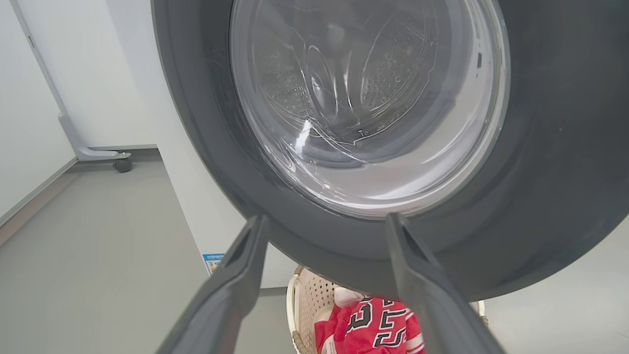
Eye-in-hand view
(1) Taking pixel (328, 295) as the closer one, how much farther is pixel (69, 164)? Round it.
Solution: 42 cm
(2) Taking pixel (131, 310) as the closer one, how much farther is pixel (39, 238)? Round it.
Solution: 14 cm
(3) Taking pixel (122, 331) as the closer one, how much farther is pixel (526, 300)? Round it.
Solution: 9 cm
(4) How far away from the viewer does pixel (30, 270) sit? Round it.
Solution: 61 cm
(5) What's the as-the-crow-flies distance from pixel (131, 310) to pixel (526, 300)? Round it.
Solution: 80 cm
